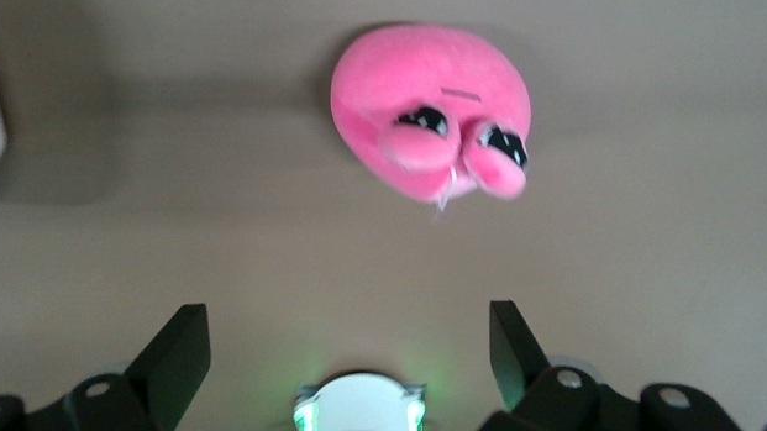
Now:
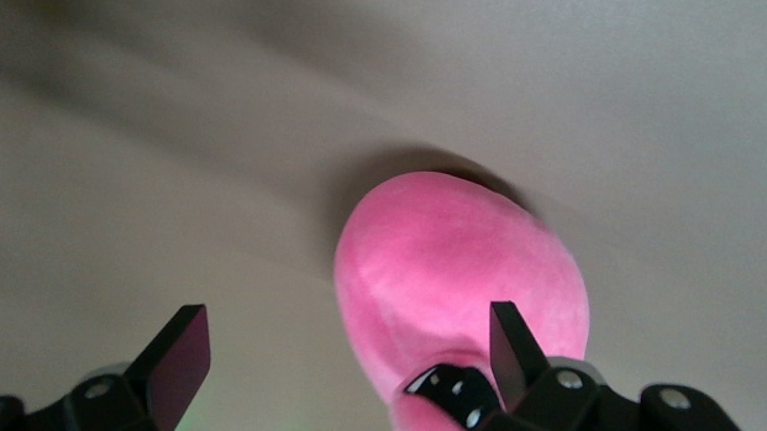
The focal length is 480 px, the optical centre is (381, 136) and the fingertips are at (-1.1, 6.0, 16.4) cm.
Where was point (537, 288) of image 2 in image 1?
[453, 55]
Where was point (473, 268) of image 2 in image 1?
[403, 58]
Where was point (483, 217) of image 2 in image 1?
[403, 33]
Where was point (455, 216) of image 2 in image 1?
[384, 41]
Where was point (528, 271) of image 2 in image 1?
[442, 47]
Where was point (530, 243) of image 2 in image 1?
[439, 33]
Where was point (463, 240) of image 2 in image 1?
[392, 48]
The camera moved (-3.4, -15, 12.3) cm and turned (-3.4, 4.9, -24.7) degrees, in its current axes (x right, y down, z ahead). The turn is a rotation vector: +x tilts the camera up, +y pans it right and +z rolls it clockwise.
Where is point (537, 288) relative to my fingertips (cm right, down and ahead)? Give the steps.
Match in image 1: (453, 55)
Lens distortion: small
With the camera's turn undone = (453, 55) rotated by (3.4, -4.9, 24.7) degrees = (446, 56)
Shift in y = 56 - 288 = -232 px
Pixels from centre = 56 - 136 = -80 px
Depth = (focal length * move down - pixels from centre * move ahead) / shift = (480 * (-15) - (-80) * 12.3) / (-232) = (-7200 - (-984)) / (-232) = -6216 / (-232) = 26.8 cm
Right of the camera = (x - centre x) * depth / focal length = (537 - 381) * 26.8 / 480 = 8.7 cm
Down from the camera = (y - centre y) * depth / focal length = (288 - 136) * 26.8 / 480 = 8.5 cm
Offset = (right, down, depth) - fingertips = (8.7, 8.5, 26.8) - (-1.1, 6.0, 16.4) = (9.8, 2.5, 10.4) cm
Between the fingers? no
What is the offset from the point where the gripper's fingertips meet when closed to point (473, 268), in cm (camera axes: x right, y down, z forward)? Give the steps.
Match in image 1: (403, 58)
Lens distortion: small
With the camera's turn undone = (403, 58) rotated by (3.4, -4.9, 24.7) degrees = (400, 37)
Shift in y = 37 - 268 = -231 px
Pixels from centre = 37 - 136 = -99 px
Depth = (focal length * move down - pixels from centre * move ahead) / shift = (480 * (-15) - (-99) * 12.3) / (-231) = (-7200 - (-1217.7)) / (-231) = -5982.3 / (-231) = 25.9 cm
Right of the camera = (x - centre x) * depth / focal length = (473 - 381) * 25.9 / 480 = 5.0 cm
Down from the camera = (y - centre y) * depth / focal length = (268 - 136) * 25.9 / 480 = 7.1 cm
Offset = (right, down, depth) - fingertips = (5.0, 7.1, 25.9) - (-1.1, 6.0, 16.4) = (6.1, 1.1, 9.5) cm
Between the fingers? no
